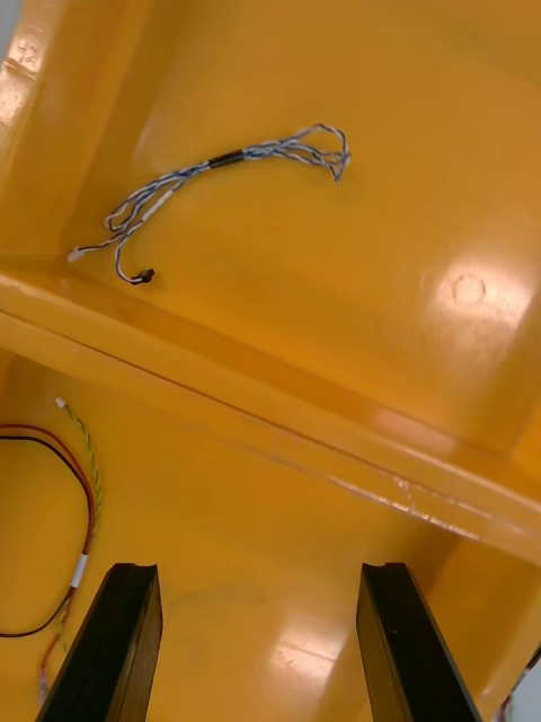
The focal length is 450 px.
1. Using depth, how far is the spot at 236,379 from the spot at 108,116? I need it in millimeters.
159 mm.
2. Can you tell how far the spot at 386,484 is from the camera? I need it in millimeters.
213 mm.
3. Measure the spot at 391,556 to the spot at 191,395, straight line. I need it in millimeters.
187 mm.
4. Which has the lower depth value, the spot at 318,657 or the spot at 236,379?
The spot at 236,379.
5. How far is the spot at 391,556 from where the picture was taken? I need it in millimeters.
292 mm.
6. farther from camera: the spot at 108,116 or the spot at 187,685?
The spot at 187,685.
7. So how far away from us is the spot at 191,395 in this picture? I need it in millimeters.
200 mm.
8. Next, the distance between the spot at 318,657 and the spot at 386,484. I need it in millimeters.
169 mm.
